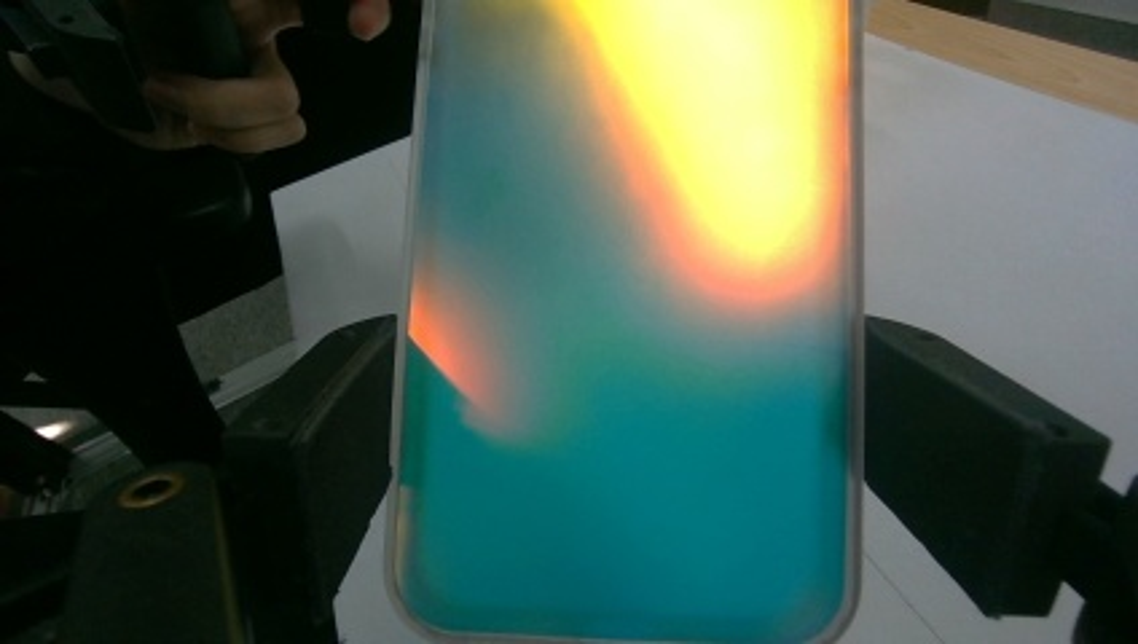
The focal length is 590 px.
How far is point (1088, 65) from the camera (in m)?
0.412
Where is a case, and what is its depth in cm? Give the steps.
Pixel: (632, 334)
Edges: (409, 317), (860, 323)
Span in pixels = sqrt((860 - 409)**2 + (323 - 317)**2) = 451 px
Physical span ~ 6.3 cm
Distance from the camera = focal length * physical span / span in pixels = 590 * 6.3 / 451 = 8.2 cm
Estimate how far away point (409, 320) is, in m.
0.081
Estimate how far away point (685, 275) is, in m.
0.082
